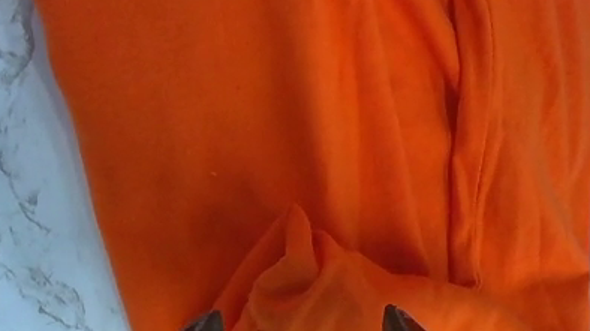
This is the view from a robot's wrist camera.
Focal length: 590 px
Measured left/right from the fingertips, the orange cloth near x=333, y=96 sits 1.0 cm to the right.
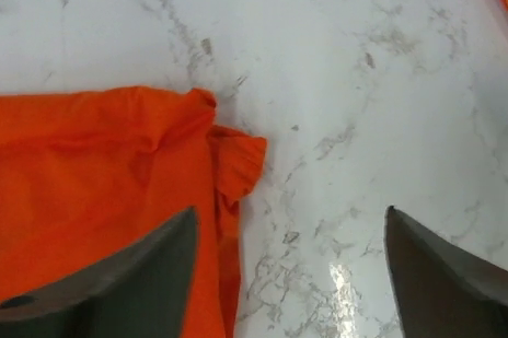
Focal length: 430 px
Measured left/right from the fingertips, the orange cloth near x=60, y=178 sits 15.6 cm to the left.
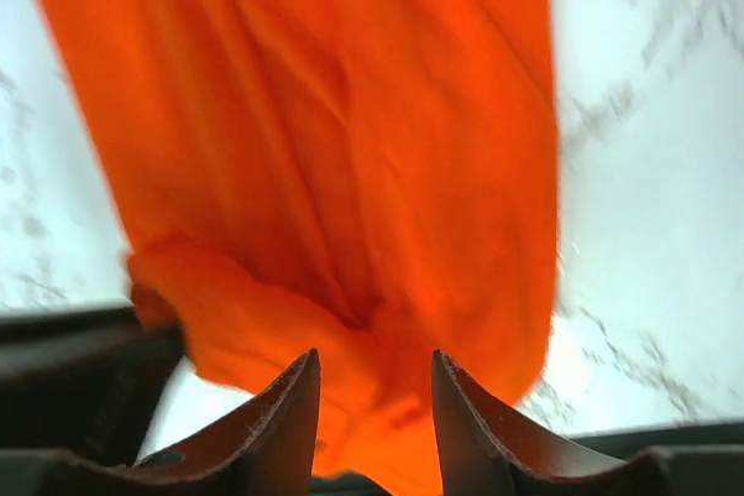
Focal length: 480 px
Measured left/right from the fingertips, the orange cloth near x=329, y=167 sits 2.2 cm to the left.
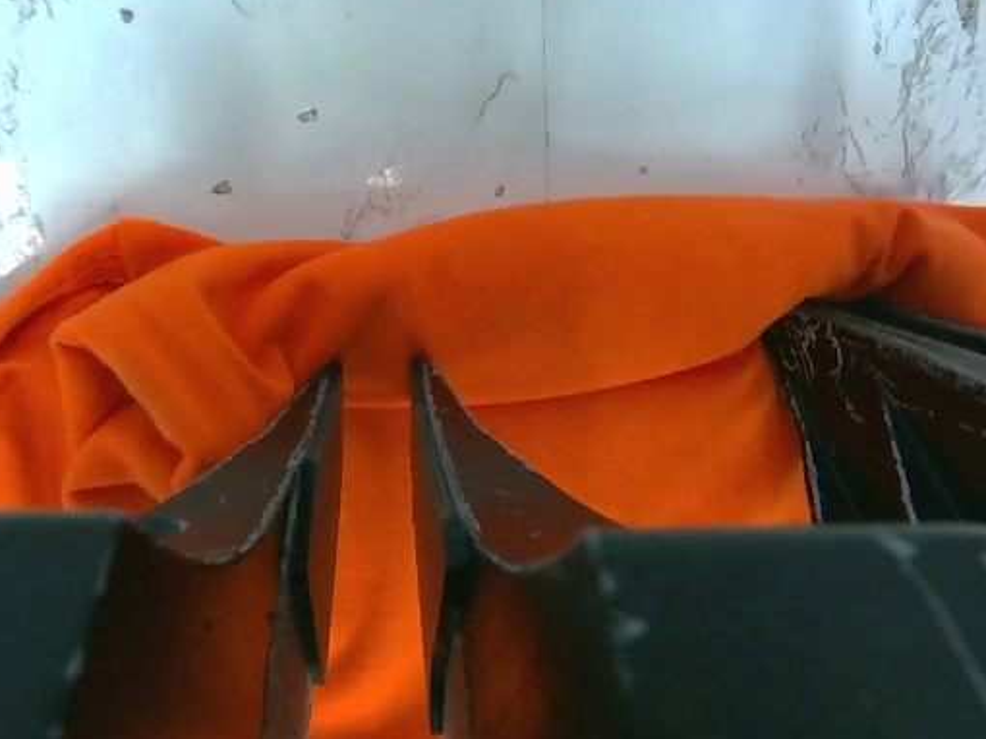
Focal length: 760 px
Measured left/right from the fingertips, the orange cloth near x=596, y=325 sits 4.4 cm to the right.
